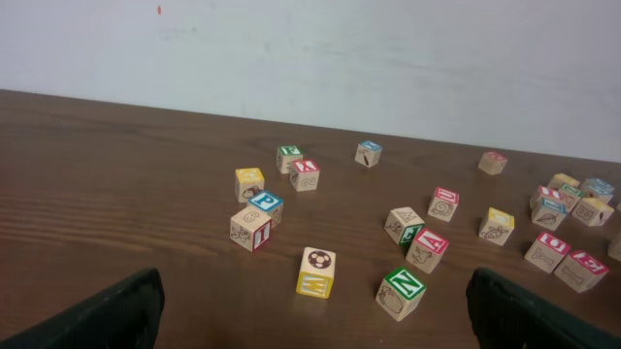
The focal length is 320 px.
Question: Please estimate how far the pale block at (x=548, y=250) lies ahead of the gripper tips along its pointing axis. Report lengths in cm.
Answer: Still 21.0 cm.

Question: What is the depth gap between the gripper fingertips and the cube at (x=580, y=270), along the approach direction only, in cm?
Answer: Looks like 18.6 cm.

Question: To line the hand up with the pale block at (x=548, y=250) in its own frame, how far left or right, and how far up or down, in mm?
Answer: Shift 268 mm to the right and 161 mm down.

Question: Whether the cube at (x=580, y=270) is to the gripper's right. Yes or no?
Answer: yes

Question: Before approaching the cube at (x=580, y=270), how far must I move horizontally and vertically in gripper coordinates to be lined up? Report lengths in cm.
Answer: The alignment correction needed for the cube at (x=580, y=270) in the tool frame is 29.0 cm to the right and 16.9 cm down.

